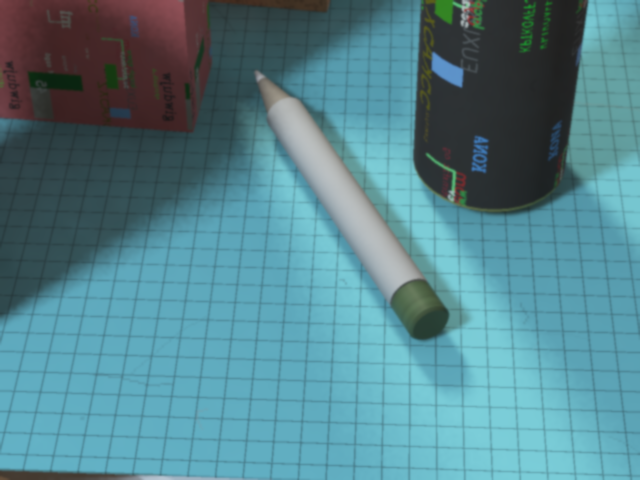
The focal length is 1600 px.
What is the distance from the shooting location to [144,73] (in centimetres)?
55.9

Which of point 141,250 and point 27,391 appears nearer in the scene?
point 27,391

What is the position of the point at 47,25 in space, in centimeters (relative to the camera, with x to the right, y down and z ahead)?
(-9.4, -7.4, 54.9)

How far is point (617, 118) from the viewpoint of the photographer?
0.582 m

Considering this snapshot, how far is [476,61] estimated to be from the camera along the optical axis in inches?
19.63

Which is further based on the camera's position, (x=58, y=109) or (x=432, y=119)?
(x=58, y=109)

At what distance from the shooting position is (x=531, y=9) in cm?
48.3

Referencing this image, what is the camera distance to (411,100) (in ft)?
1.934

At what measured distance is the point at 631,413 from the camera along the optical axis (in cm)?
48.3

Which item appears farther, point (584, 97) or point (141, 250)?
point (584, 97)

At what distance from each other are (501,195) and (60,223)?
5.88 inches

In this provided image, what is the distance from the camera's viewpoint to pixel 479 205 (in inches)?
21.23

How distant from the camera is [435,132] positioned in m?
0.529

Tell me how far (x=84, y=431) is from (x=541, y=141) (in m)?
0.175

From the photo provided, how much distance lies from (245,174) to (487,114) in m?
0.095

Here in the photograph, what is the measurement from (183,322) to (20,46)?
0.398ft

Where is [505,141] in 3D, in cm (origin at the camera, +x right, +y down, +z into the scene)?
(6.0, -3.2, 51.9)
